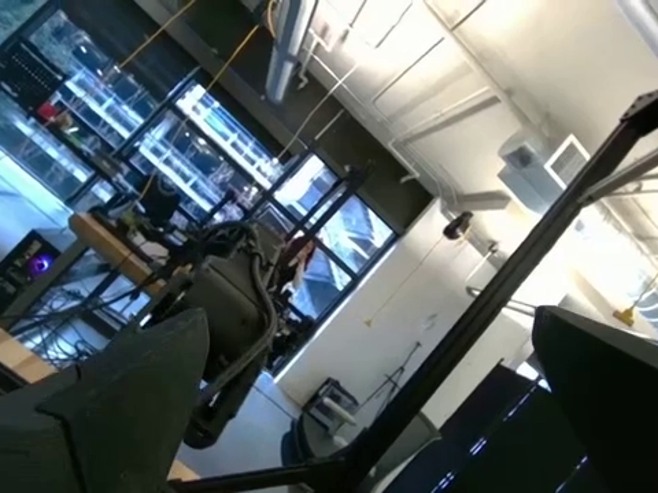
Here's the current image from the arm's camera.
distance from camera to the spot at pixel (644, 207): 328 centimetres.
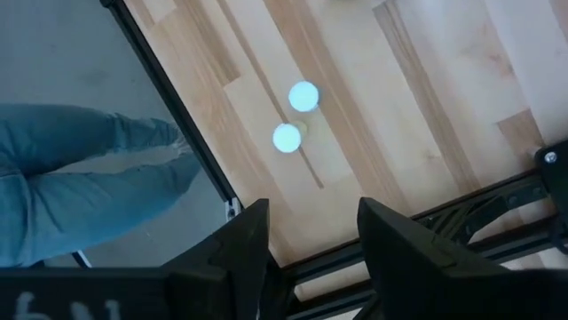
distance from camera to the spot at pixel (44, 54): 131 centimetres.
